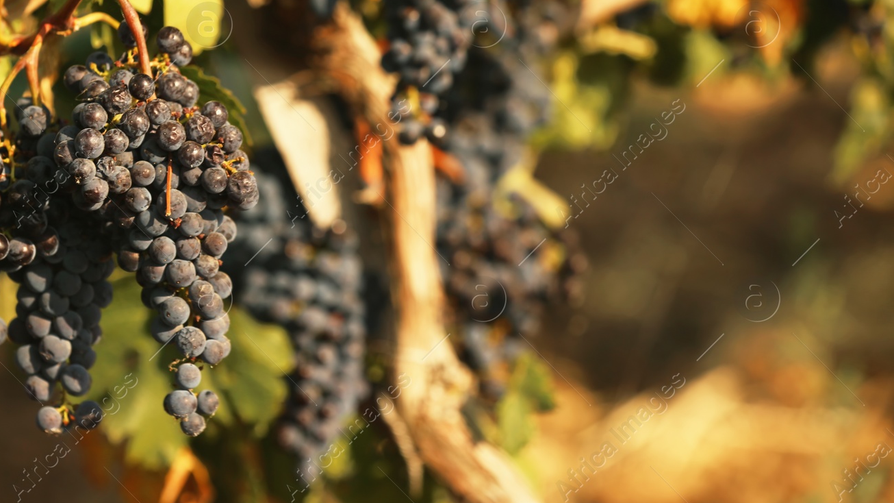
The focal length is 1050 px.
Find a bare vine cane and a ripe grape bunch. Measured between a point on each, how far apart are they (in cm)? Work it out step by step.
Bare vine cane: pixel (68, 21), depth ≈ 47.2 cm
Ripe grape bunch: pixel (161, 197), depth ≈ 43.1 cm
Offset across the image ≈ 9.1 cm
Depth offset = 47.2 − 43.1 = 4.1 cm
Total distance = √(offset across the image² + depth offset²) = √(9.1² + 4.1²) = 10.0 cm
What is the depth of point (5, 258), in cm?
43.9
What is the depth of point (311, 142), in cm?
69.5
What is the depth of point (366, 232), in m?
0.760
